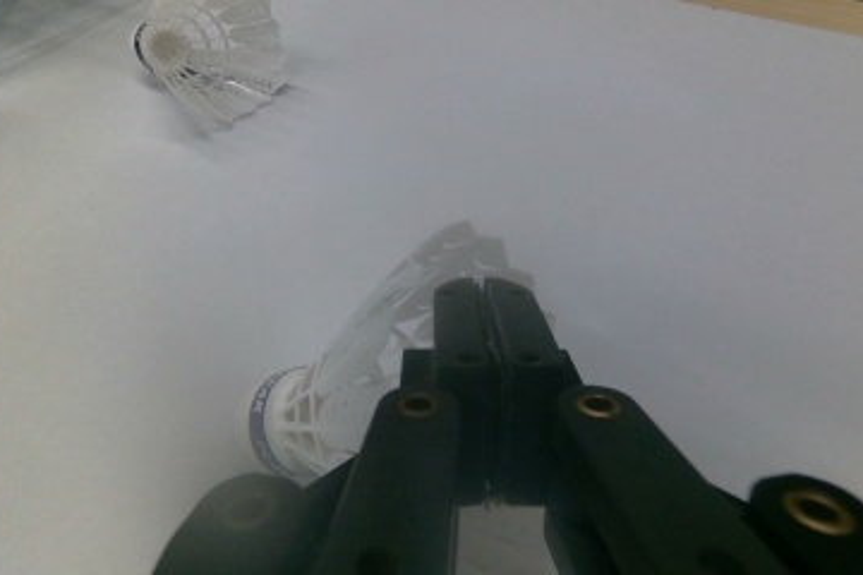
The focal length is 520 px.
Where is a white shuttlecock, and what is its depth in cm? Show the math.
Position in the image: (207, 41)
Opposite edges: (145, 62), (281, 62)
Apparent span = 281 - 145 = 136 px
Actual span: about 6.6 cm
Distance = focal length * actual span / apparent span = 520 * 6.6 / 136 = 25.2 cm
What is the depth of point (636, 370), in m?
0.154
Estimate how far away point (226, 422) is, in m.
0.147
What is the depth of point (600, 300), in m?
0.170
